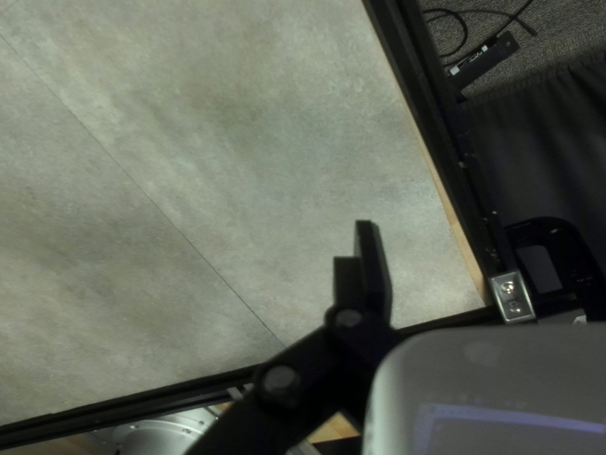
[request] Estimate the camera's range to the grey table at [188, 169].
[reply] Roughly 26.7 centimeters from the viewpoint.
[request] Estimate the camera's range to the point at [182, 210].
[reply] Roughly 28.7 centimeters from the viewpoint.
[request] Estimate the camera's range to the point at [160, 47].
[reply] Roughly 22.3 centimeters from the viewpoint.
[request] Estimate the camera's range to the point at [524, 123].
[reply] Roughly 88.7 centimeters from the viewpoint.
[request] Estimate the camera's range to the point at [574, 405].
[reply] Roughly 6.7 centimeters from the viewpoint.
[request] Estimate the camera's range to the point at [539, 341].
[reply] Roughly 7.9 centimeters from the viewpoint.
